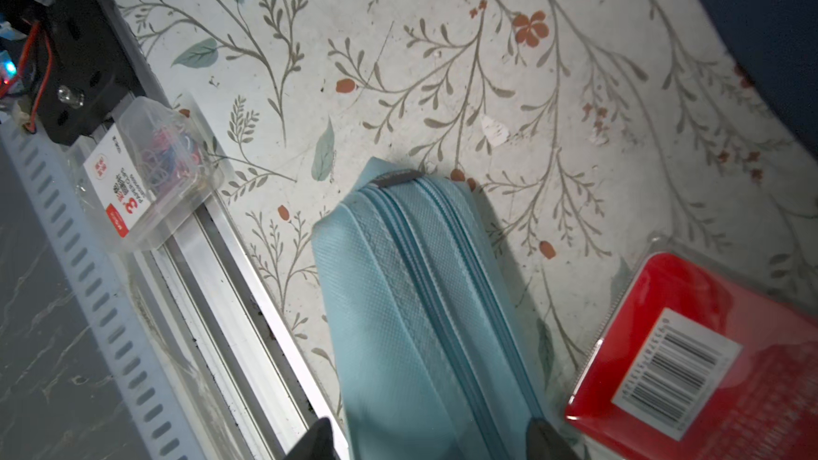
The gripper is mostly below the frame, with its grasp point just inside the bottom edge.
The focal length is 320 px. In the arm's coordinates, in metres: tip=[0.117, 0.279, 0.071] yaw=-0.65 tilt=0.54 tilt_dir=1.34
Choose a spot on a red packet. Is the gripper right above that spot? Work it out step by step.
Red packet: pixel (727, 393)
Going straight down, the gripper lands at: (430, 435)
Error right in the image ≈ 0.103 m
Error up in the image ≈ 0.003 m
Image right, in the arm's axes = (cos(yaw), sin(yaw)) = (cos(-0.65), sin(-0.65)) = (0.796, -0.605)
Image up, in the arm's axes = (-sin(yaw), cos(yaw)) = (0.605, 0.796)
Move = error right · image right + error up · image up = 0.103 · (0.796, -0.605) + 0.003 · (0.605, 0.796) = (0.084, -0.060) m
New position = tip + move = (0.117, 0.279) + (0.084, -0.060) = (0.201, 0.219) m
Distance to move = √(0.084² + (-0.060)²) = 0.103 m
Lined up (within 0.02 m)? 0.103 ≥ 0.02, so no
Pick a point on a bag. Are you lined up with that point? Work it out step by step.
Bag: pixel (441, 397)
Going straight down, the gripper lands at: (430, 435)
Error right in the image ≈ 0.003 m
Error up in the image ≈ 0.010 m
Image right, in the arm's axes = (cos(yaw), sin(yaw)) = (cos(-0.65), sin(-0.65)) = (0.796, -0.605)
Image up, in the arm's axes = (-sin(yaw), cos(yaw)) = (0.605, 0.796)
Move = error right · image right + error up · image up = 0.003 · (0.796, -0.605) + 0.010 · (0.605, 0.796) = (0.008, 0.006) m
New position = tip + move = (0.117, 0.279) + (0.008, 0.006) = (0.125, 0.285) m
Distance to move = √(0.008² + 0.006²) = 0.010 m
Lined up (within 0.02 m)? 0.010 < 0.02, so yes
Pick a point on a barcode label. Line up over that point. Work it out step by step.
Barcode label: pixel (684, 360)
Going straight down, the gripper lands at: (430, 435)
Error right in the image ≈ 0.089 m
Error up in the image ≈ 0.014 m
Image right, in the arm's axes = (cos(yaw), sin(yaw)) = (cos(-0.65), sin(-0.65)) = (0.796, -0.605)
Image up, in the arm's axes = (-sin(yaw), cos(yaw)) = (0.605, 0.796)
Move = error right · image right + error up · image up = 0.089 · (0.796, -0.605) + 0.014 · (0.605, 0.796) = (0.079, -0.043) m
New position = tip + move = (0.117, 0.279) + (0.079, -0.043) = (0.196, 0.236) m
Distance to move = √(0.079² + (-0.043)²) = 0.090 m
Lined up before moving (within 0.02 m)? 0.090 ≥ 0.02, so no
